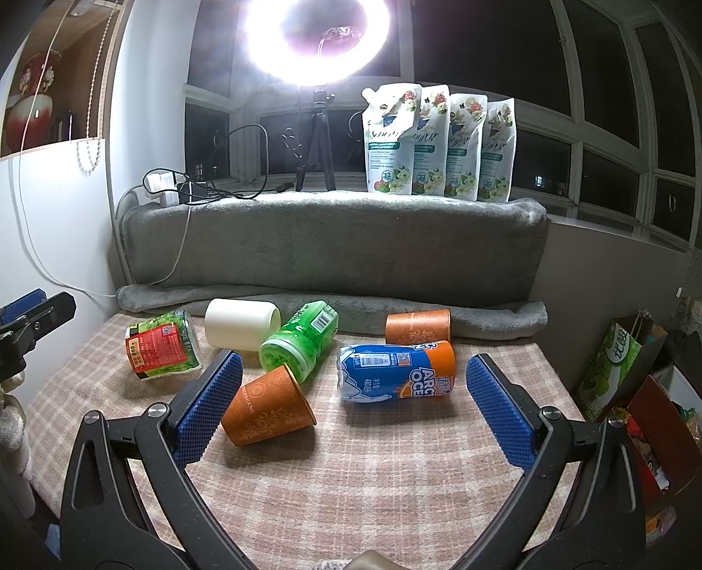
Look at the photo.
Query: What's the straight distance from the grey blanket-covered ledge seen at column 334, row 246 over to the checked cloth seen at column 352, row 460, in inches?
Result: 11.6
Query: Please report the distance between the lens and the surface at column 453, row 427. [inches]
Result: 9.6
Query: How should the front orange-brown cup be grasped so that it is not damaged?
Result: It should be gripped gently around its sides, using only light pressure to avoid crushing it.
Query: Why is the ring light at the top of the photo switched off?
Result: It is not off; it is lit.
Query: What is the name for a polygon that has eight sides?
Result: A polygon with eight sides is called an octagon.
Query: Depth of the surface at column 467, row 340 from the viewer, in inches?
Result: 15.1
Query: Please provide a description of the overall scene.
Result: Several cups and containers lie on a cloth-covered surface in front of a gripper with textured finger pads. Behind them, a ledge draped in grey fabric supports a row of pouches and a lit ring light on a stand. Dark windows line the background, and boxes of assorted items stand to the right.
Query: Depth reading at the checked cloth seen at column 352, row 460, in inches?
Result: 8.4
